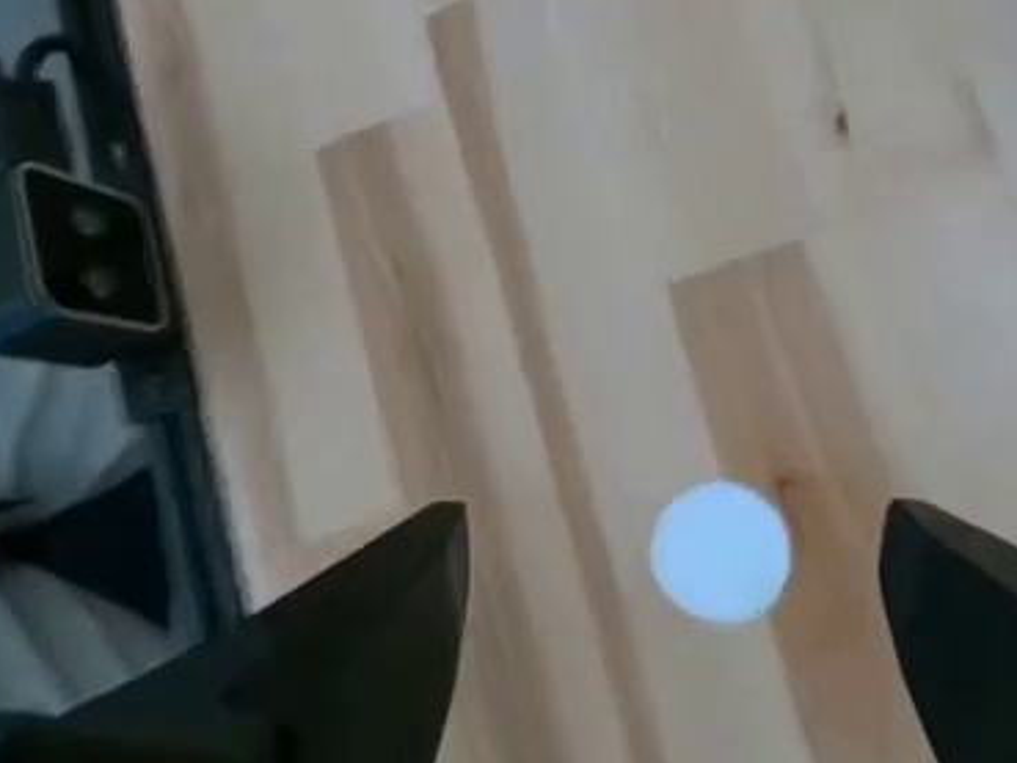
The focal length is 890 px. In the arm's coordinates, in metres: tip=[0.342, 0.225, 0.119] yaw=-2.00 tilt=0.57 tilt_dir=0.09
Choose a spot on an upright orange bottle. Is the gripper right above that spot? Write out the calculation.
Upright orange bottle: pixel (720, 552)
Going straight down, the gripper lands at: (755, 520)
Gap right in the image ≈ -0.007 m
Gap up in the image ≈ -0.006 m
Image right, in the arm's axes = (cos(yaw), sin(yaw)) = (cos(-2.00), sin(-2.00)) = (-0.416, -0.909)
Image up, in the arm's axes = (-sin(yaw), cos(yaw)) = (0.909, -0.416)
Move = gap right × image right + gap up × image up = -0.007 × (-0.416, -0.909) + (-0.006) × (0.909, -0.416) = (-0.003, 0.009) m
Target = tip + move = (0.342, 0.225) + (-0.003, 0.009) = (0.339, 0.234) m
Length of the move = √((-0.003)² + 0.009²) = 0.009 m
Lined up (within 0.02 m)? 0.009 < 0.02, so yes
